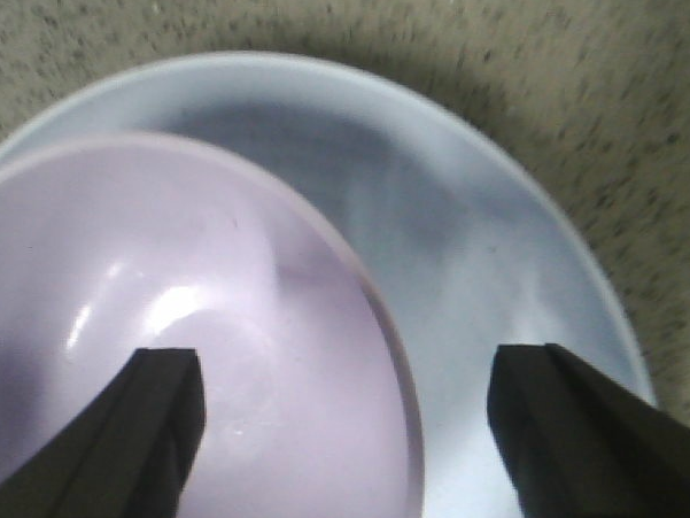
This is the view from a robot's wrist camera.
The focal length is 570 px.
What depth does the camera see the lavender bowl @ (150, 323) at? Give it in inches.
6.8 inches.
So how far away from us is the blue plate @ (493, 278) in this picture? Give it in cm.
15.4 centimetres.
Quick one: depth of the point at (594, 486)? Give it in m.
0.074 metres.
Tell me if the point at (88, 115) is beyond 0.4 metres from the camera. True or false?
False.
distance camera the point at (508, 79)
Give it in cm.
17.3 centimetres.
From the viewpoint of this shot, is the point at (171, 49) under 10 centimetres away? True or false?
False.
